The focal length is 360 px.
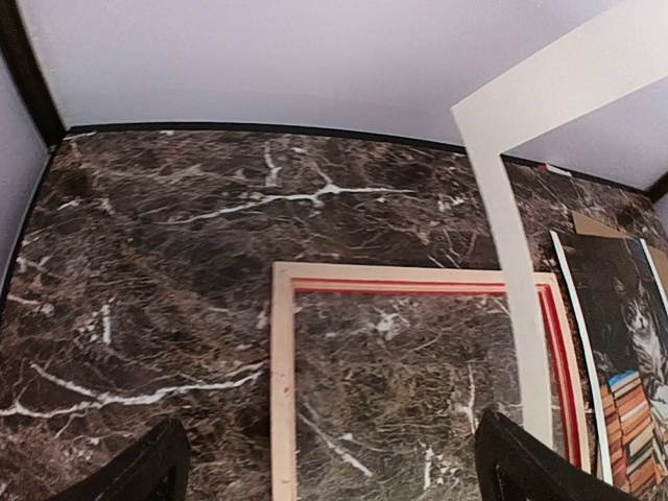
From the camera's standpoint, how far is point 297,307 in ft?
1.07

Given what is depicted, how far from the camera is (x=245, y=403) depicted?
278 mm

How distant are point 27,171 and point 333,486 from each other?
1.678ft

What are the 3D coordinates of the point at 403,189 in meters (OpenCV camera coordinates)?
(0.094, -0.074, 0.417)

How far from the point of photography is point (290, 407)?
0.27 m

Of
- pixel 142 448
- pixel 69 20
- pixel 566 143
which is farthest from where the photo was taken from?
pixel 566 143

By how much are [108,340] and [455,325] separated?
1.106 ft

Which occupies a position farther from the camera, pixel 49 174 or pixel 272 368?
pixel 49 174

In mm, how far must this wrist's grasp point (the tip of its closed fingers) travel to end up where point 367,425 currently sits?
219

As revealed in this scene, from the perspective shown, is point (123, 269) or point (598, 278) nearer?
point (123, 269)

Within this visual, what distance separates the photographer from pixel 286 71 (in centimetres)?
37.9

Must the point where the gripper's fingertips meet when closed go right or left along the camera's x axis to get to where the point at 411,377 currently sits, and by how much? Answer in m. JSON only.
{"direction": "right", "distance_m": 0.078}

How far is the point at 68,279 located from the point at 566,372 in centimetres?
54.7

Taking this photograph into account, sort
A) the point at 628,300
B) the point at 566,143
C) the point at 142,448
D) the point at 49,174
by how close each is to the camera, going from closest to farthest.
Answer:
the point at 142,448, the point at 49,174, the point at 628,300, the point at 566,143

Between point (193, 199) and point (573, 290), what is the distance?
0.48 meters

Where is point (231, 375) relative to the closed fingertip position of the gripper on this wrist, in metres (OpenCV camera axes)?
(-0.082, 0.051, 0.194)

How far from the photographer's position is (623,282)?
1.379 ft

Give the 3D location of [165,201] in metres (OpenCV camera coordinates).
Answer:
(-0.170, -0.053, 0.354)

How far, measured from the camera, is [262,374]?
292 mm

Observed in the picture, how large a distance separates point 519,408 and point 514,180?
0.32 m

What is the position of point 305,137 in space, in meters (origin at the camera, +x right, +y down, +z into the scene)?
(-0.024, -0.142, 0.430)

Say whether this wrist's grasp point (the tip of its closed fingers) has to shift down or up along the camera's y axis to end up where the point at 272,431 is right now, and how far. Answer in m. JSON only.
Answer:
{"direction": "down", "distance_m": 0.086}

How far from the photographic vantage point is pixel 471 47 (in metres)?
0.35

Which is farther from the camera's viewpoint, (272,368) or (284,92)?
(284,92)

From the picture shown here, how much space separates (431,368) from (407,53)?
1.123 feet

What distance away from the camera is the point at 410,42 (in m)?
0.35

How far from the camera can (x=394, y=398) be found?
0.30m
